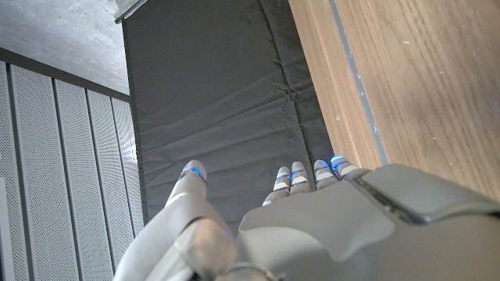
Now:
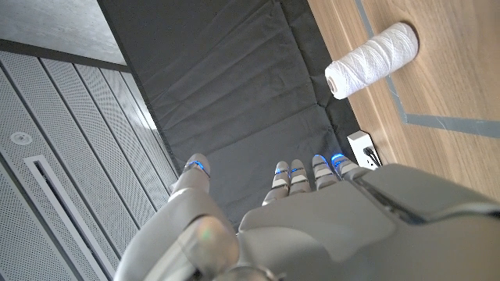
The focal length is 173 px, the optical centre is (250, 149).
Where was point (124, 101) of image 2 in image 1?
[123, 133]
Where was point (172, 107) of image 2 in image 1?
[162, 166]
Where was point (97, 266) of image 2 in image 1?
out of view
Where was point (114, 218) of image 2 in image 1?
[54, 273]
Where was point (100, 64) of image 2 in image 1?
[113, 94]
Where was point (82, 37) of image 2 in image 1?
[104, 70]
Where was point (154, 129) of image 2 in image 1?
hidden
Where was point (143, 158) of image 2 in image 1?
[121, 197]
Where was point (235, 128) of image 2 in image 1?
[223, 210]
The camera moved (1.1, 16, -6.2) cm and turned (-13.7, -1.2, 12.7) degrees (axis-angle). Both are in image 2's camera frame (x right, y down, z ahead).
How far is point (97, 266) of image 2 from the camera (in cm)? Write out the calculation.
In image 1: out of view, so can't triangulate
Estimated depth ≈ 100.8 cm
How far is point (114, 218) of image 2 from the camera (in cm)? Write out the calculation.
In image 1: (54, 273)
Lens distortion: small, but non-square pixels can throw off triangulation
Estimated depth ≈ 118.5 cm
